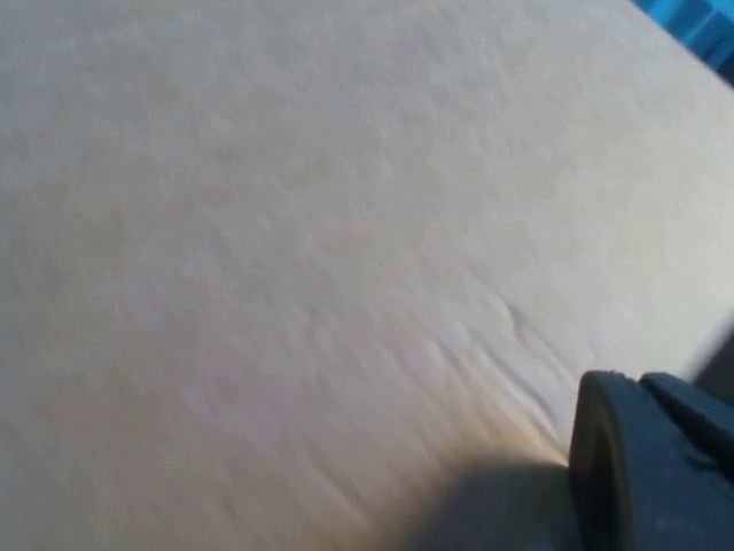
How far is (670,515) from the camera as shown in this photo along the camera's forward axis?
70 millimetres

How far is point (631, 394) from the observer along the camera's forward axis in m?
0.105

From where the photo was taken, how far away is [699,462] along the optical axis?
8.5 cm

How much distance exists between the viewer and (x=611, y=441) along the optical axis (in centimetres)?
9.1

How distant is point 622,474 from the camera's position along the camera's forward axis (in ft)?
0.267

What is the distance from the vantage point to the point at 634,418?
0.316 feet

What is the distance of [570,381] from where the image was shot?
13.0 cm

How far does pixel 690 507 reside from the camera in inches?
2.85

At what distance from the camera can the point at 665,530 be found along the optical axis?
0.067 meters
